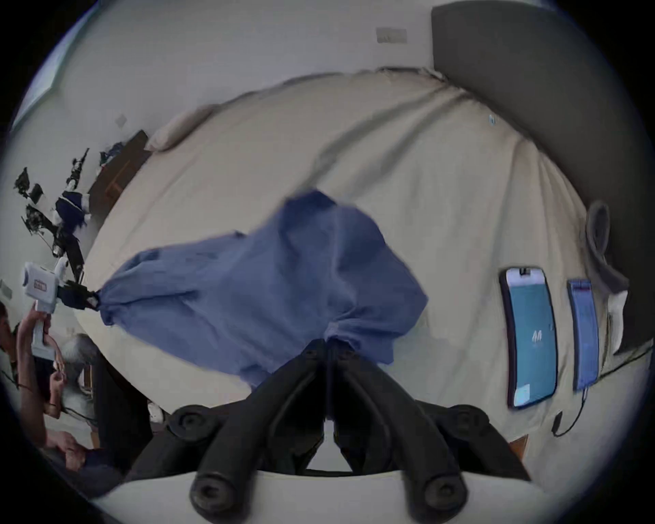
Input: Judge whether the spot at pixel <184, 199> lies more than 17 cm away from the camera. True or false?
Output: true
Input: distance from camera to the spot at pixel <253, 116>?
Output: around 53.4 cm
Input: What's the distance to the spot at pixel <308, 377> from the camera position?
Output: around 7.1 cm
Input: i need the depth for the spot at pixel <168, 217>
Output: around 33.8 cm
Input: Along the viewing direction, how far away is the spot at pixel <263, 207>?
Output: around 26.8 cm
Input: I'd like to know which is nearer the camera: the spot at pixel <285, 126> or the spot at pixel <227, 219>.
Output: the spot at pixel <227, 219>
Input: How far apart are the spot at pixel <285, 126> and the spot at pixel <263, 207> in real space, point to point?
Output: around 31.2 cm
